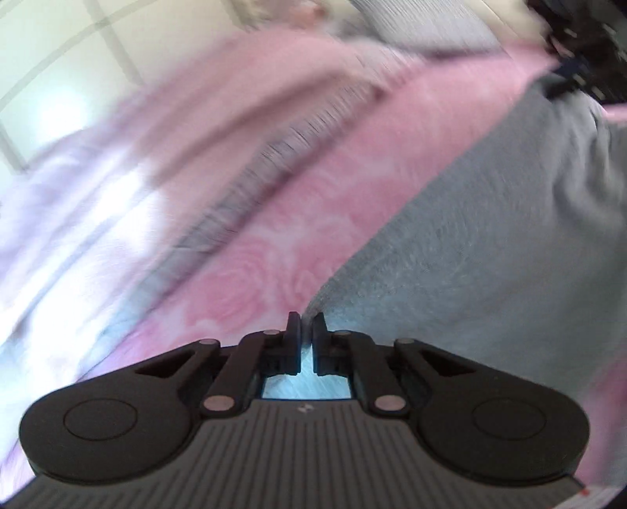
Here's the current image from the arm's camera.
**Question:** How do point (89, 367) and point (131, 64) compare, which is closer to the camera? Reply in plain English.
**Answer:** Point (89, 367) is closer to the camera.

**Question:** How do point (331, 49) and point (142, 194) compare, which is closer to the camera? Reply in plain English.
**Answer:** Point (142, 194) is closer to the camera.

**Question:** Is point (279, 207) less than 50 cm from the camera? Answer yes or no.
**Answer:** Yes

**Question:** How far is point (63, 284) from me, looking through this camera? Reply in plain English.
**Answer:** 28.5 cm.

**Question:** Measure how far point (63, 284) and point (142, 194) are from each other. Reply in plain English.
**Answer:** 16.5 cm or so.

